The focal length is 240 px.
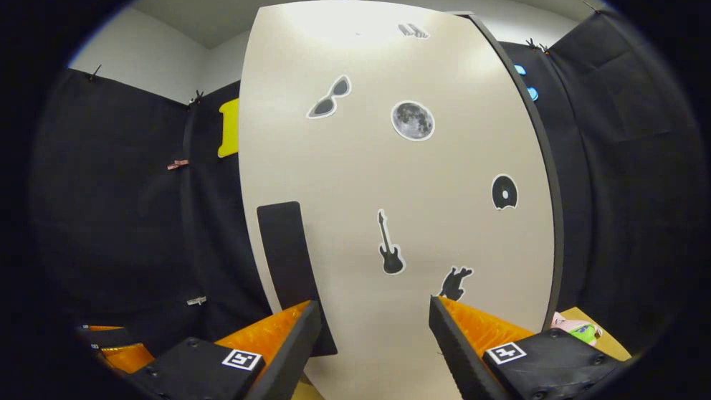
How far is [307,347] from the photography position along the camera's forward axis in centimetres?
10.9

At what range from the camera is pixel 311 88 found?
20.7 centimetres

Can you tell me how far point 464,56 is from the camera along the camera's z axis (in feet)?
0.767

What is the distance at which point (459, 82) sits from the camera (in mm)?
228

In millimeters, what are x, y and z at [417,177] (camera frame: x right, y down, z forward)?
(59, -24, 212)

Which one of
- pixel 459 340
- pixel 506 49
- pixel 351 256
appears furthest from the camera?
pixel 506 49

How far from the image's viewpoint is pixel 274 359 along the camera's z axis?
0.072 metres

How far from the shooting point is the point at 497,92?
0.233 m

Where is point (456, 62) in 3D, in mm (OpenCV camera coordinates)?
(130, -207, 231)

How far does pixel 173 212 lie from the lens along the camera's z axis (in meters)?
0.657

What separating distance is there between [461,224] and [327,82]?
21.7 centimetres

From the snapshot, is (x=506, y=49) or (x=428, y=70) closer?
(x=428, y=70)

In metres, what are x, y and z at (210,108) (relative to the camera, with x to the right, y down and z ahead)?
(-0.609, -0.424, 0.748)

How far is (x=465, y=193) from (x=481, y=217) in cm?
3.5

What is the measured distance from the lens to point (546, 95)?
675mm

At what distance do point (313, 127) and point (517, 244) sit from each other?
27.0 cm

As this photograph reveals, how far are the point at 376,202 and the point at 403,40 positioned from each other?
242 millimetres

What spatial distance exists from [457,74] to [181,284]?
1.025 metres

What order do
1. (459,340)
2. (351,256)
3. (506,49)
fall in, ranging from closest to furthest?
(459,340) → (351,256) → (506,49)

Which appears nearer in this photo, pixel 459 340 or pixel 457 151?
pixel 459 340

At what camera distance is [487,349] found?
0.222 ft

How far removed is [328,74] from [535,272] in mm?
372
